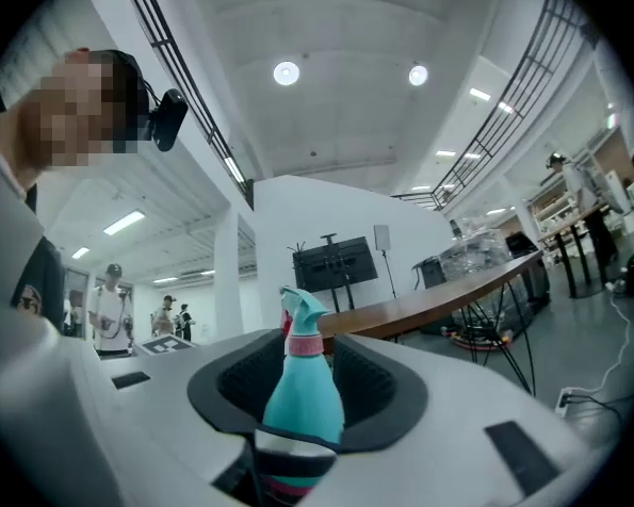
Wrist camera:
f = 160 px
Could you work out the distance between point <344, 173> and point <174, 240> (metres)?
5.08
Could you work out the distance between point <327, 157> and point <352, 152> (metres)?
0.74
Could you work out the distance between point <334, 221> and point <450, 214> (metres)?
3.07
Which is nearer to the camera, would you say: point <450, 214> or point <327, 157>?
point <450, 214>
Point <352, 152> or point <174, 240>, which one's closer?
point <174, 240>
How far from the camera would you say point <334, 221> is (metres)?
2.63
